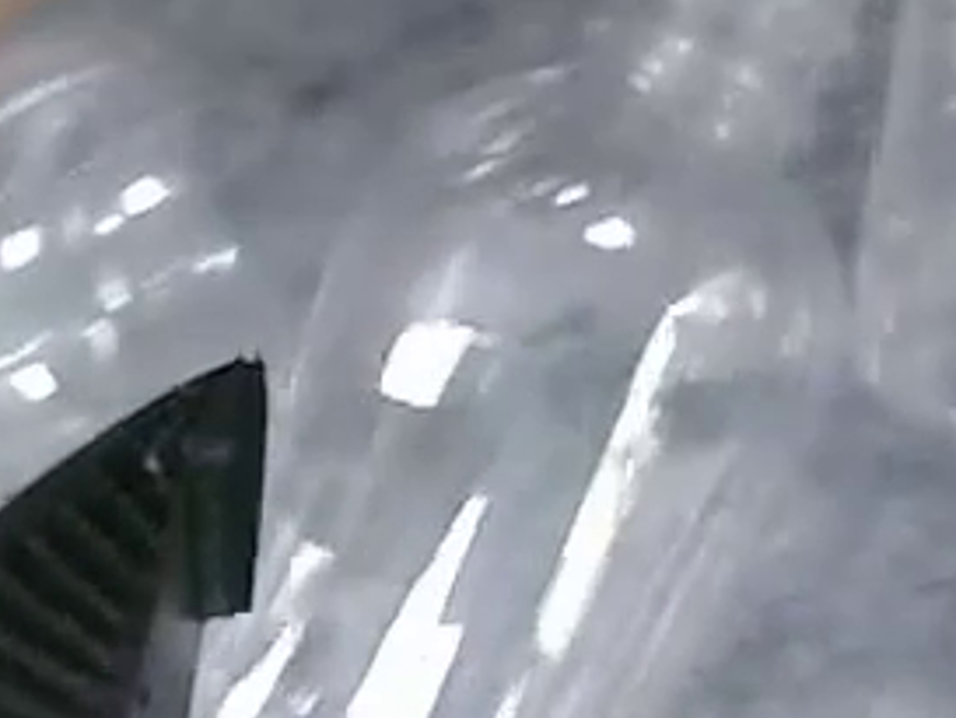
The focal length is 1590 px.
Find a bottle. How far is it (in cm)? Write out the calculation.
Location: (569, 348)
Edges: (288, 396), (717, 585)
Size in pixels = √((717 − 288)² + (585 − 396)²) = 469 px
Actual size ≈ 4.8 cm
Distance from the camera = focal length × actual size ÷ size in pixels = 1590 × 4.8 ÷ 469 = 16.3 cm
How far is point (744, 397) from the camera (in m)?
0.155
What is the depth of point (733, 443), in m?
0.157
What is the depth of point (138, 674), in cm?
10.0
